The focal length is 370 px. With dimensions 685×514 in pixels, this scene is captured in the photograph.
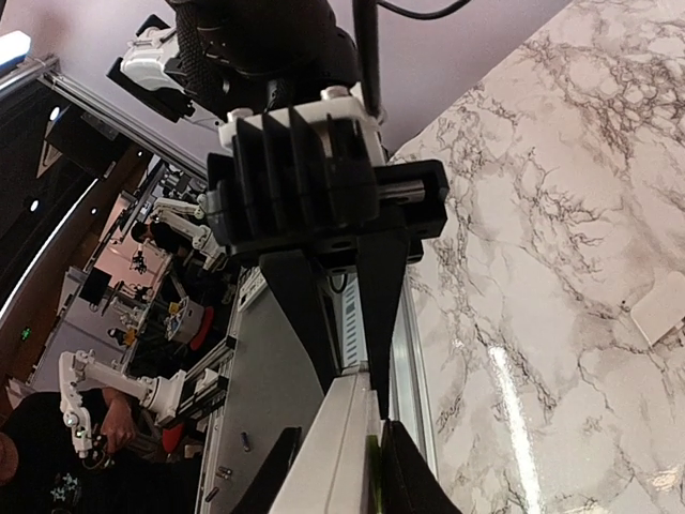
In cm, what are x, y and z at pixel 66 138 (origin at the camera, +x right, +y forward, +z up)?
(-67.5, 73.2, 29.2)

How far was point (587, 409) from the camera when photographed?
21.6 centimetres

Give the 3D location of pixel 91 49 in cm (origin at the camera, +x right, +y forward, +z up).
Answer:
(-50.5, 57.1, 42.6)

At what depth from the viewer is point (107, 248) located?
342.2 cm

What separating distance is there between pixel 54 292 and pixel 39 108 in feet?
7.15

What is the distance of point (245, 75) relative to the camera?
157mm

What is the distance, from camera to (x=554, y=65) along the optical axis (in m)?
0.42

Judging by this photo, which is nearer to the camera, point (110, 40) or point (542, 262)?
point (542, 262)

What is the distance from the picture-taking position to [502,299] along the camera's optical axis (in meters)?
0.34

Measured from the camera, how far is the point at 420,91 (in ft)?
2.08

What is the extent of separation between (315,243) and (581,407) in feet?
0.79

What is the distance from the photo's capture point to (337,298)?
22.80 inches

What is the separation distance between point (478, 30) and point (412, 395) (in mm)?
607

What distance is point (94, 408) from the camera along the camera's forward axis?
2.525ft

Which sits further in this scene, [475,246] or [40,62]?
[40,62]

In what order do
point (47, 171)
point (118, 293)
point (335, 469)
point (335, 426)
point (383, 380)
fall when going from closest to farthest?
point (335, 469), point (335, 426), point (383, 380), point (118, 293), point (47, 171)

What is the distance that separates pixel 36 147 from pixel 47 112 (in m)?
0.44

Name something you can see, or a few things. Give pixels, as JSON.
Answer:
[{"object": "remote", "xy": [345, 423]}]
